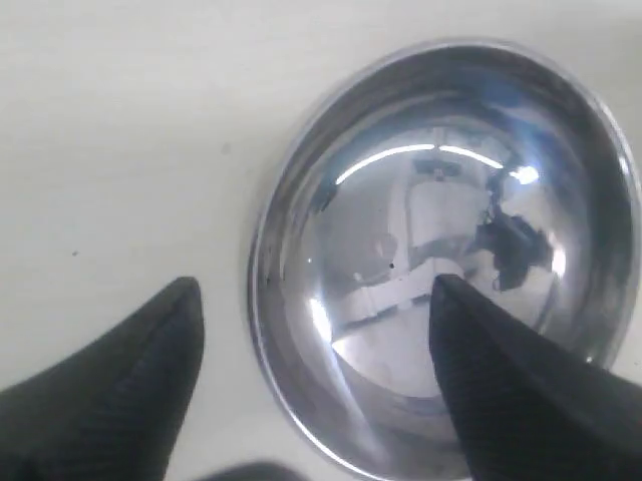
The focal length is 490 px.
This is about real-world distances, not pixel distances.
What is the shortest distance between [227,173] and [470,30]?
0.124 m

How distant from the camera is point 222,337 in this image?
0.629 ft

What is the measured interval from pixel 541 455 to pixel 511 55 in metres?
0.174

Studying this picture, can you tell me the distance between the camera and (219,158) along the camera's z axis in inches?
7.44

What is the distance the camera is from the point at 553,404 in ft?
0.237

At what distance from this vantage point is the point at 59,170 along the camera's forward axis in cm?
17.4

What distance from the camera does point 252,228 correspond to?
194mm

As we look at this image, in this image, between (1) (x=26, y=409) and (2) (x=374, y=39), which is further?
(2) (x=374, y=39)

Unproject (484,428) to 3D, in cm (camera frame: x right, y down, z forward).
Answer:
(3.1, 4.0, 9.4)

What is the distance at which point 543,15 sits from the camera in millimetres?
228

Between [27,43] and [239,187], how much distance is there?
0.281ft

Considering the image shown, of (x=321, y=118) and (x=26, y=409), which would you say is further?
(x=321, y=118)

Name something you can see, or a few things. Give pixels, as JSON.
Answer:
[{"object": "wider steel bowl", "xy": [440, 252]}]

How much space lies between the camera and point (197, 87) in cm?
18.5

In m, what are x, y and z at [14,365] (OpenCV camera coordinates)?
(-0.105, 0.051, 0.172)

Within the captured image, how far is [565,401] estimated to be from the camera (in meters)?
0.071

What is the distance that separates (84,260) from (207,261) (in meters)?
0.042

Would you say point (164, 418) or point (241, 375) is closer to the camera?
point (164, 418)
